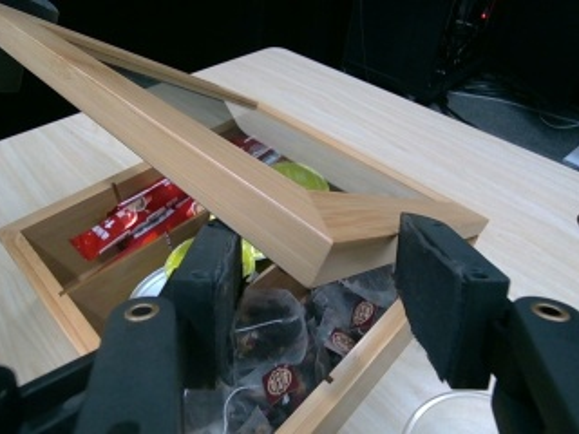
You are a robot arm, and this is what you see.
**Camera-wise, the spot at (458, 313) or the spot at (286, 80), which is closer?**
spot at (458, 313)

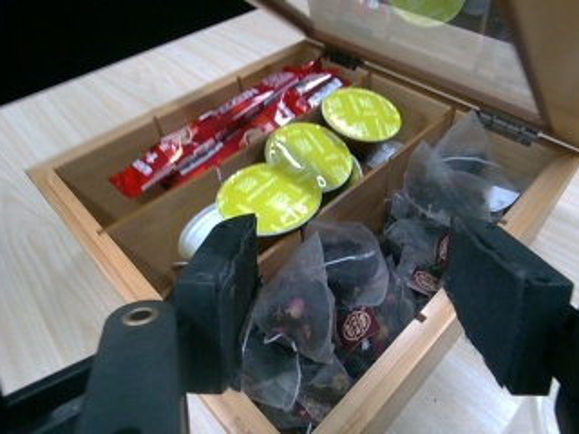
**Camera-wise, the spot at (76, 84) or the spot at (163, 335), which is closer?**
spot at (163, 335)

